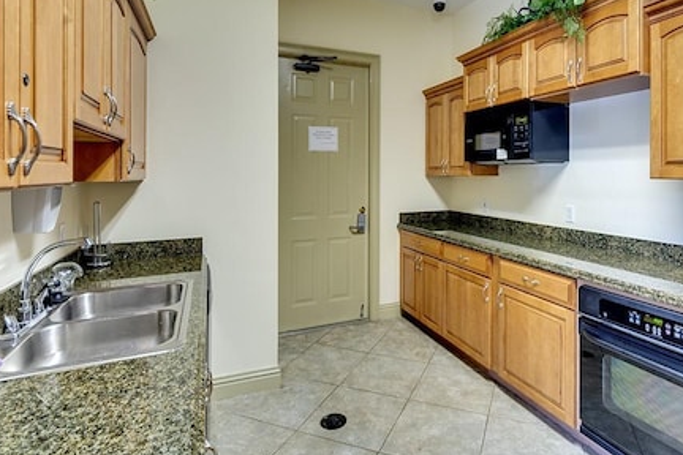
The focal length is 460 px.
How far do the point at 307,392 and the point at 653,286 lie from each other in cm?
207

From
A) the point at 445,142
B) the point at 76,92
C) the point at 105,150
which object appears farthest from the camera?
the point at 445,142

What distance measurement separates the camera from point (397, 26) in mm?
4239

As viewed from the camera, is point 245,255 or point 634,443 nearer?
point 634,443

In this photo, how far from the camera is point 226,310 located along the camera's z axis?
9.76ft

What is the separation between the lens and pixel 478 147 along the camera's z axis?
132 inches

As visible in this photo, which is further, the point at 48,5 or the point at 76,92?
the point at 76,92

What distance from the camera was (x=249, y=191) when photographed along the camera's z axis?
2.98 m

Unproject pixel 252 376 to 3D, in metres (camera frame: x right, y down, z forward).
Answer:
(-0.56, 0.96, 2.99)

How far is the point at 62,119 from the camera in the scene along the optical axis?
1.22 m

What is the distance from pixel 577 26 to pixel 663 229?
1167 millimetres

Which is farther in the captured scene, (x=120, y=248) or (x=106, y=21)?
(x=120, y=248)

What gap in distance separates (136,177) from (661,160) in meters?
2.48

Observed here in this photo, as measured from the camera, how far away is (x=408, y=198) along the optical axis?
4.35 meters

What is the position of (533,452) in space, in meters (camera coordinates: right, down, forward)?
(0.97, 1.13, 2.20)

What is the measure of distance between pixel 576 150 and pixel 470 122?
2.69 feet

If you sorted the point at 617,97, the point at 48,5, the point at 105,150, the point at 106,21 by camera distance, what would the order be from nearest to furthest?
the point at 48,5, the point at 106,21, the point at 105,150, the point at 617,97

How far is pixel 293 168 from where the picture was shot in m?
4.06

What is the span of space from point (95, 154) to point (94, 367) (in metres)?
1.13

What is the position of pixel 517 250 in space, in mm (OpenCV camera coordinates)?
(1093, 143, 2750)

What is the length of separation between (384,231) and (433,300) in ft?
2.91

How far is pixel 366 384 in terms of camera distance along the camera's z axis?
9.97 feet

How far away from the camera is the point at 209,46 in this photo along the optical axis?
113 inches
